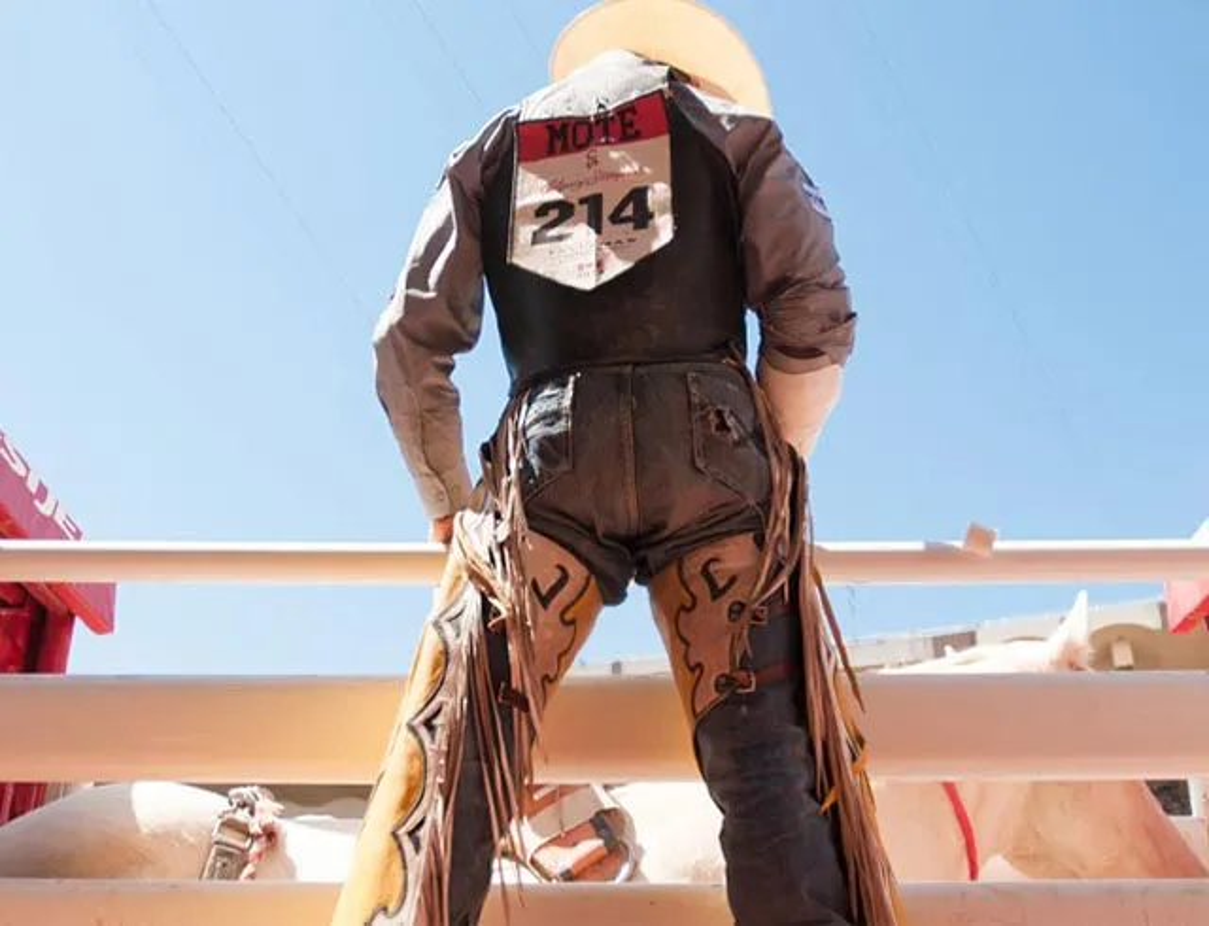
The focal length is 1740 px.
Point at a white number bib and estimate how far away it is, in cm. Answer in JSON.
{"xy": [592, 193], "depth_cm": 230.9}
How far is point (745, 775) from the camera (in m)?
2.098
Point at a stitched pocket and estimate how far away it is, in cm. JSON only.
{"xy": [728, 435], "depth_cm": 219.0}
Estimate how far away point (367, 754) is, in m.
2.595
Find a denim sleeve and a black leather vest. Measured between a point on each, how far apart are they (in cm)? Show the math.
Denim sleeve: pixel (435, 329), depth ≈ 234.3 cm
Black leather vest: pixel (645, 293), depth ≈ 224.8 cm
Gap across the image ≈ 28.3 cm
Depth gap = 234.3 − 224.8 = 9.5 cm
Total distance = √(gap across the image² + depth gap²) = √(28.3² + 9.5²) = 29.9 cm
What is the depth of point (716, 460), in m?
2.175
